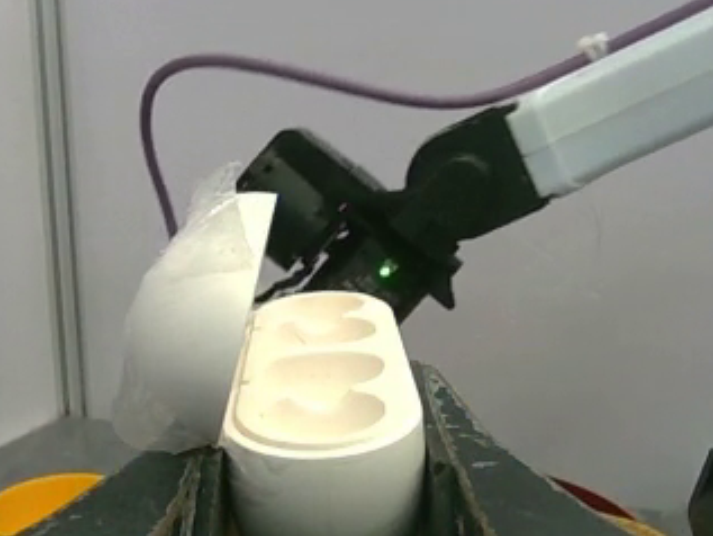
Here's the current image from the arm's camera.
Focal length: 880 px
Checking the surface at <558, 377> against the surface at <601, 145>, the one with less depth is the surface at <601, 145>.
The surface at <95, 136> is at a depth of 101.3 centimetres.
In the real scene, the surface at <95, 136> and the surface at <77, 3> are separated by 14.9 centimetres, point to point.
